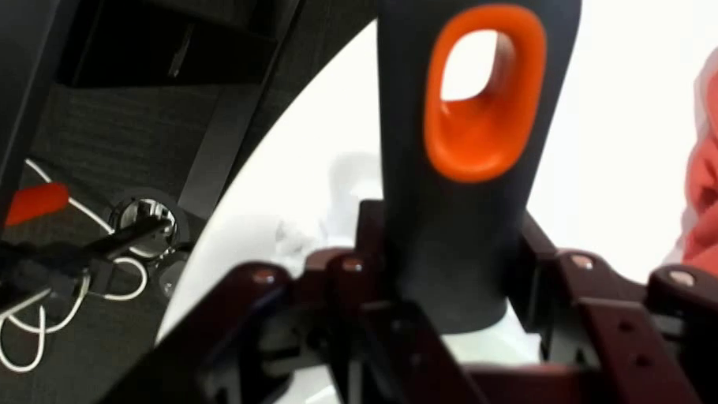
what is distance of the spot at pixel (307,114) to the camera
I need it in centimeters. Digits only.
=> 32.0
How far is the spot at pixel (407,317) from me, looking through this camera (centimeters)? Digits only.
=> 10.1
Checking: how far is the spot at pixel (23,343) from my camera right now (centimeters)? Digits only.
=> 124.2
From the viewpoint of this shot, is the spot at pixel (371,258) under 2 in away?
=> No
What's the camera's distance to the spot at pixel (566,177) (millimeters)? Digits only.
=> 316
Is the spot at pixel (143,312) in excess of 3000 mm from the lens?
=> No
